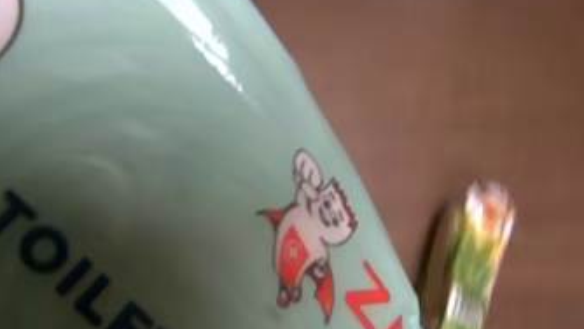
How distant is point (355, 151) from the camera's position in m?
0.48

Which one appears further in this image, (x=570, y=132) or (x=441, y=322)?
(x=570, y=132)

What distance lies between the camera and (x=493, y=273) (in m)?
0.46

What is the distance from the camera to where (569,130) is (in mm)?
537

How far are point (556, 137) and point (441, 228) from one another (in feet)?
0.47

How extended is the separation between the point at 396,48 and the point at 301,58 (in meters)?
0.09

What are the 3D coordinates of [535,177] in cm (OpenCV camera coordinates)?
(20.9, 1.3, 52.1)

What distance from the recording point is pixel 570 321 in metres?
0.50

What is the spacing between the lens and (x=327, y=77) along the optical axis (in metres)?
0.49

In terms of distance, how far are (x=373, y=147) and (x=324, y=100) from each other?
0.06m

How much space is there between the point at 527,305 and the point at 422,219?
116 millimetres

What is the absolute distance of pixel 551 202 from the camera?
0.52m

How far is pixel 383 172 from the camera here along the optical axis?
0.49 meters

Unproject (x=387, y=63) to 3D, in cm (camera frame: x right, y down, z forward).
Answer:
(7.9, -8.5, 50.6)

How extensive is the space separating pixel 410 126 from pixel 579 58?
0.18m

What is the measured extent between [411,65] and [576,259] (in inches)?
8.65

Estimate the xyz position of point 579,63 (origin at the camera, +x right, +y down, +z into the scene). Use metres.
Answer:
(0.255, -0.089, 0.551)

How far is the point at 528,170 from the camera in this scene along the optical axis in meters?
0.52

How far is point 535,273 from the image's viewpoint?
50.4 cm
